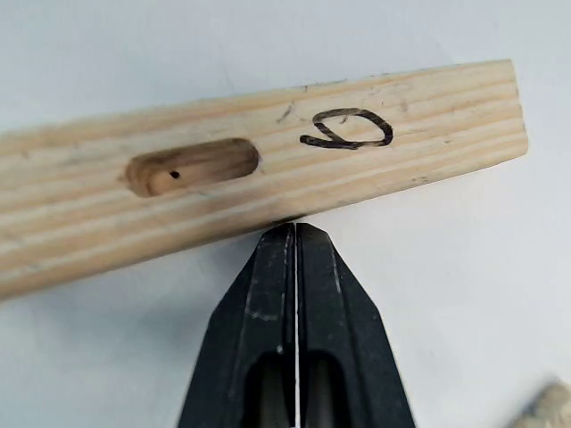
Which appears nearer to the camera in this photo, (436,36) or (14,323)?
(14,323)

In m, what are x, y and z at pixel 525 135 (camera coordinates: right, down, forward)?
(0.084, -0.031, 0.097)

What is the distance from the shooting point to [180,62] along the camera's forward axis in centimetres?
9.0

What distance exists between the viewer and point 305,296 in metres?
0.063

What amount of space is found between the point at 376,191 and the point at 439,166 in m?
0.024

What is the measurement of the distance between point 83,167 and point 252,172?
0.139 feet

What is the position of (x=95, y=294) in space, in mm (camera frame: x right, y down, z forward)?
(-60, 22, 83)

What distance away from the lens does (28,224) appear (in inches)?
2.57

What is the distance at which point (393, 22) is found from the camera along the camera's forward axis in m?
0.109

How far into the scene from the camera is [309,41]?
0.101 m

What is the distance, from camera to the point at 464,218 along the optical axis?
0.112 m

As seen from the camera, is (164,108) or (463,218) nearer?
(164,108)

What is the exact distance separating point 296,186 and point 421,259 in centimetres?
6.1

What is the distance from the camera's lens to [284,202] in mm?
79

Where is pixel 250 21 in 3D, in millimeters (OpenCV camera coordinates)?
(-15, -71, 96)

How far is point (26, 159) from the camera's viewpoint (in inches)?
2.59

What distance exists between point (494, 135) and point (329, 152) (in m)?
0.060

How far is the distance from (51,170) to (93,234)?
19mm

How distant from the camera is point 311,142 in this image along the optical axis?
0.271 feet

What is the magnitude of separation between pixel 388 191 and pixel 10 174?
0.102 metres

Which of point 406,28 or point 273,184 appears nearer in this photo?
point 273,184
